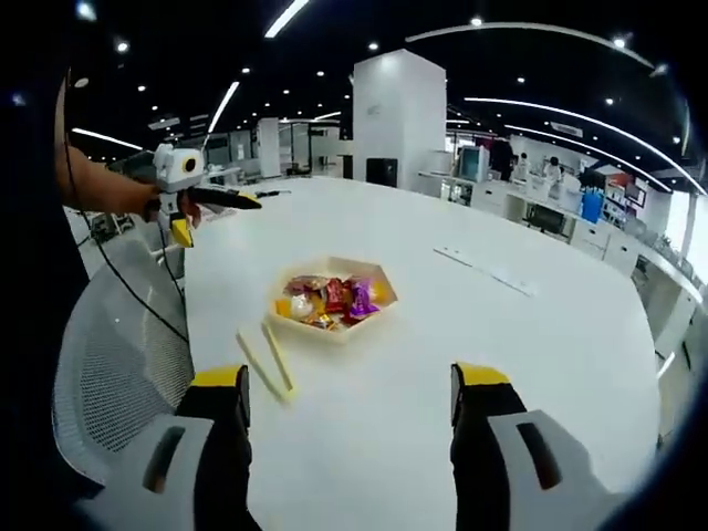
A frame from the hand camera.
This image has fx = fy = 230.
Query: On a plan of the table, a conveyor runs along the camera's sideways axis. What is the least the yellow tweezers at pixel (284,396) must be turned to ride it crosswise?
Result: 40°
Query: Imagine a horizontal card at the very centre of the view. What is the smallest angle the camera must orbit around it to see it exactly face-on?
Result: 61°
